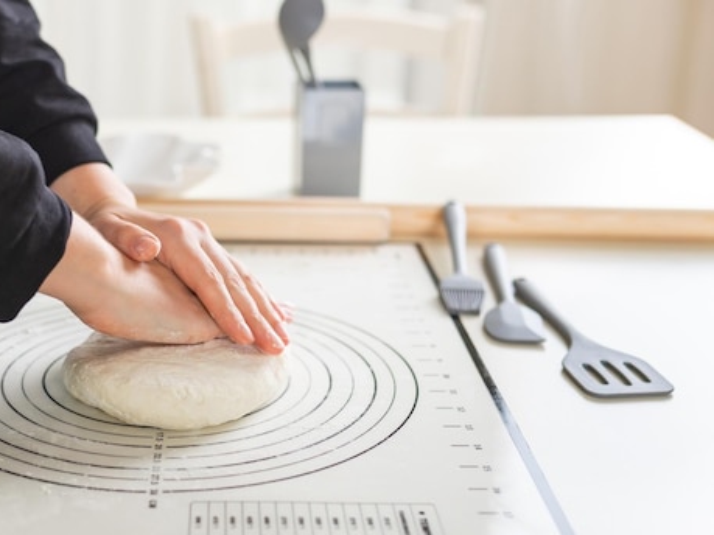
<question>Which one is closer to the lens, the ball of dough near x=173, y=381 or the gray utensil holder near x=330, y=137, in this image? Return JSON.</question>
<answer>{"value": "ball of dough"}</answer>
<question>Could you tell me whether the gray utensil holder near x=330, y=137 would fit into a gap 0.037 m wide? Return JSON.</question>
<answer>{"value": false}</answer>
<question>Is the gray utensil holder near x=330, y=137 or the ball of dough near x=173, y=381 the larger object? Return JSON.</question>
<answer>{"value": "ball of dough"}</answer>
